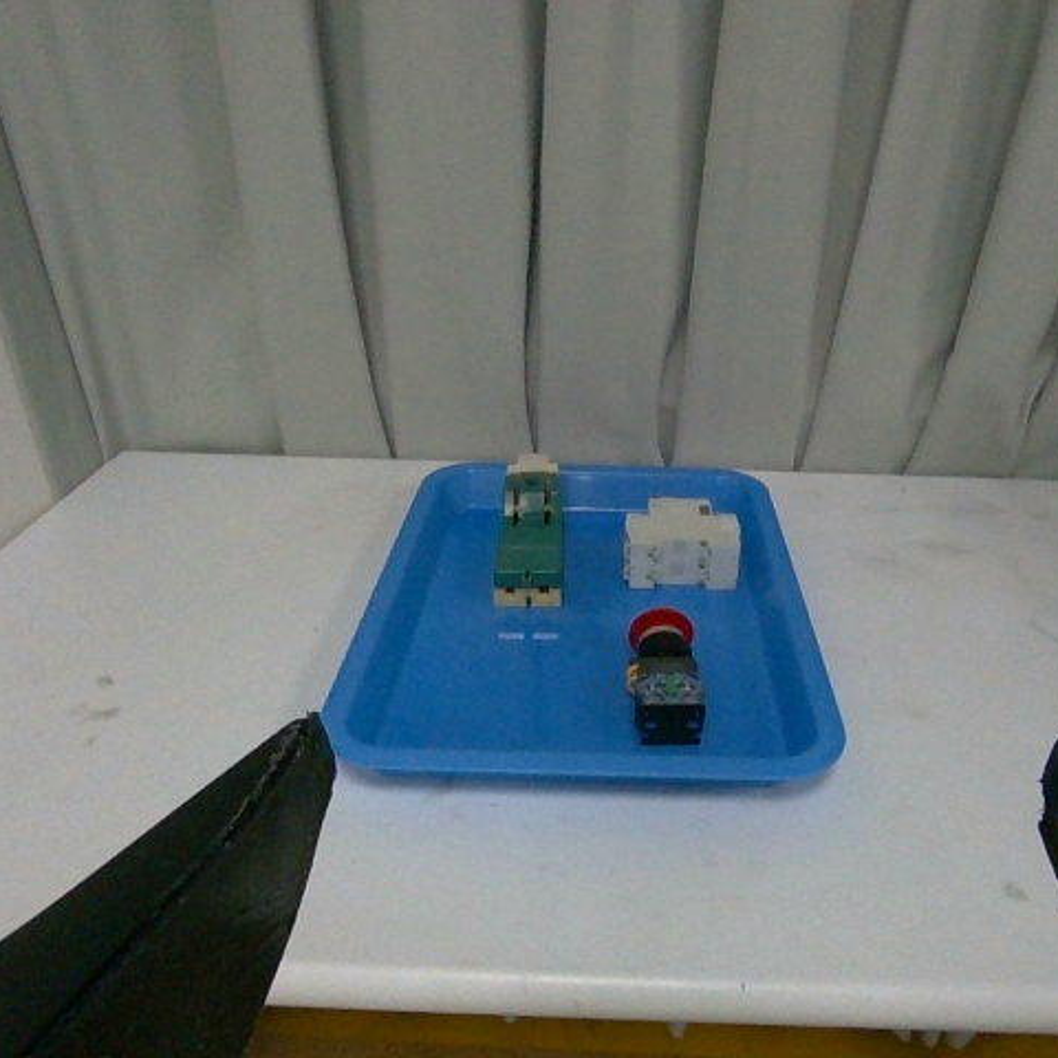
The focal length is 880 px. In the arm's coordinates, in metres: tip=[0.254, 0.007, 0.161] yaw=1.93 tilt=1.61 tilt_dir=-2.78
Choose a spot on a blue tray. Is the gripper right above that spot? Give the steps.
Blue tray: at (466, 706)
Going straight down, the gripper lands: below the image
Error right in the image ≈ -0.076 m
Error up in the image ≈ 0.314 m
Image right, in the arm's axes = (cos(yaw), sin(yaw)) = (cos(1.93), sin(1.93)) = (-0.352, 0.936)
Image up, in the arm's axes = (-sin(yaw), cos(yaw)) = (-0.936, -0.352)
Move = error right * image right + error up * image up = -0.076 * (-0.352, 0.936) + 0.314 * (-0.936, -0.352) = (-0.267, -0.182) m
Goal = tip + move = (0.254, 0.007) + (-0.267, -0.182) = (-0.013, -0.175) m
Distance to move = sqrt((-0.267)^2 + (-0.182)^2) = 0.323 m
Lined up (within 0.02 m)? 0.323 >= 0.02, so no
